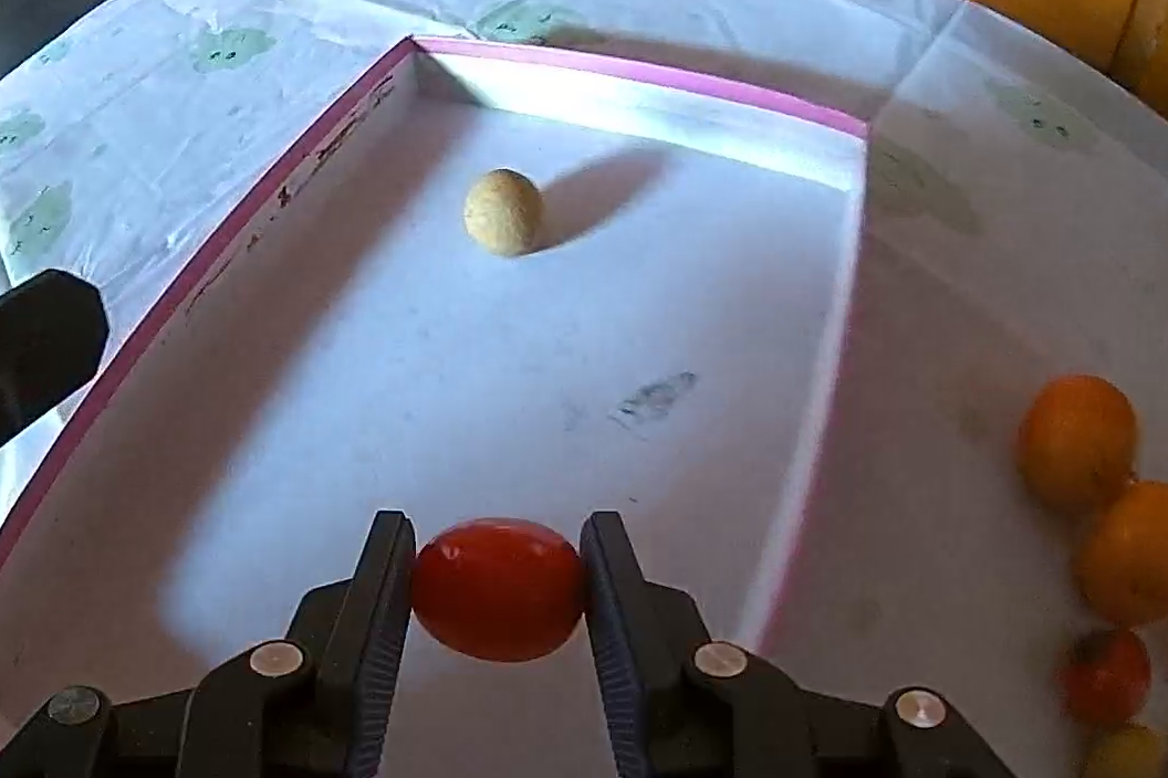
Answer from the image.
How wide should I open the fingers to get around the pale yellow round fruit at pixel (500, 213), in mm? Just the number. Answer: 24
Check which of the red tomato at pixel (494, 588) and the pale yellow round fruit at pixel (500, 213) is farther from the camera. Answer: pale yellow round fruit
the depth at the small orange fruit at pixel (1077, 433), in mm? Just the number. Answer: 131
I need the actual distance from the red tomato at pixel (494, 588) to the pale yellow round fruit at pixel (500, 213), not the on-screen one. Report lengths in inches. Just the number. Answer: 5.0
